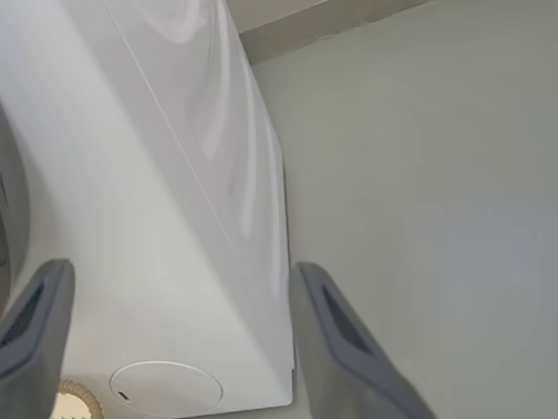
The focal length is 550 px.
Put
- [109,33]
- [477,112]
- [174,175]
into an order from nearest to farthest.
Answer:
[109,33]
[174,175]
[477,112]

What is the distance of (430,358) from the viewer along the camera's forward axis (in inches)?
20.76

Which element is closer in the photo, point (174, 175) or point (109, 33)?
point (109, 33)

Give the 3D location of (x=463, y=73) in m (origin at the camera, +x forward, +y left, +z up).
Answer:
(0.810, -0.250, 0.190)

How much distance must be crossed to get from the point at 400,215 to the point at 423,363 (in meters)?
0.186

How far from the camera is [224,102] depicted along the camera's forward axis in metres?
0.518

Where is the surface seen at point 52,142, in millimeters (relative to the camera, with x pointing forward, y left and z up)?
(303, 132, 40)

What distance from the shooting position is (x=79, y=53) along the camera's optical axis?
0.267 metres

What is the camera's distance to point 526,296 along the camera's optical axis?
0.543 m

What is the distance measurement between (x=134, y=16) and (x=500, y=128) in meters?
0.512

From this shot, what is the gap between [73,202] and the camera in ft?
1.103

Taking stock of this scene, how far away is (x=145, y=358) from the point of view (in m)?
0.460

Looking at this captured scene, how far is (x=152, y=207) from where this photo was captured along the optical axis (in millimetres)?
340

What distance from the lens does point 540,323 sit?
0.521m

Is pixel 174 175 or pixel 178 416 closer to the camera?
pixel 174 175

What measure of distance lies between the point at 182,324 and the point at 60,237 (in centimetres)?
12.2

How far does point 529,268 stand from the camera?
22.13 inches

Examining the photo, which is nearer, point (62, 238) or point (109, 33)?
point (109, 33)

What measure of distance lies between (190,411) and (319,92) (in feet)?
1.789

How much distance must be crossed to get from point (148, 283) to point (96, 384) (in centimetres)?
16.1

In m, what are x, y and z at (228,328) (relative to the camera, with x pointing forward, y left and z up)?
(0.430, 0.039, -0.092)

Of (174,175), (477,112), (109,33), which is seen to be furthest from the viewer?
(477,112)

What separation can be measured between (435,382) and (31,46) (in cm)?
42.8
